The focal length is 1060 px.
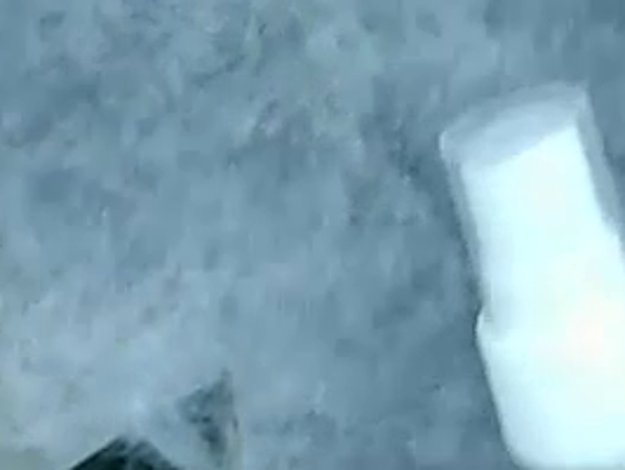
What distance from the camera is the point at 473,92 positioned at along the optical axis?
13.2 centimetres

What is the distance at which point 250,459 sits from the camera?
0.507 feet

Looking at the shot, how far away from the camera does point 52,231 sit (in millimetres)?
141

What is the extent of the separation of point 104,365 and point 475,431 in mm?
54

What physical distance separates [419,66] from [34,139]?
0.050 m

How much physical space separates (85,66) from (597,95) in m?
0.063

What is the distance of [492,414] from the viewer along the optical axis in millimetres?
151

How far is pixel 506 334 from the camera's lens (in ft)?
0.429

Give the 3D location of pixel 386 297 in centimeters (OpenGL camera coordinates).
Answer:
(1.0, -0.8, -14.3)

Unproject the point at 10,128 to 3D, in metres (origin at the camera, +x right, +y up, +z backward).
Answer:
(-0.039, 0.014, -0.135)

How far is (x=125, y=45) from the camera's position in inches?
5.12

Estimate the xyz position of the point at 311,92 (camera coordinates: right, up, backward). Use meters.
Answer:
(0.000, 0.018, -0.132)

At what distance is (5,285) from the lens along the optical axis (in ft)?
0.472

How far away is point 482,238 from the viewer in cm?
13.1

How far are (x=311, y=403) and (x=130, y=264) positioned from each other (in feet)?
0.107

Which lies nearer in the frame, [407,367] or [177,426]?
[177,426]

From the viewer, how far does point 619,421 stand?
0.128m

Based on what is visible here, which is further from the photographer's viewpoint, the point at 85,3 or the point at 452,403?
the point at 452,403

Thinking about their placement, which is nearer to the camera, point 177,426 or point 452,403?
point 177,426
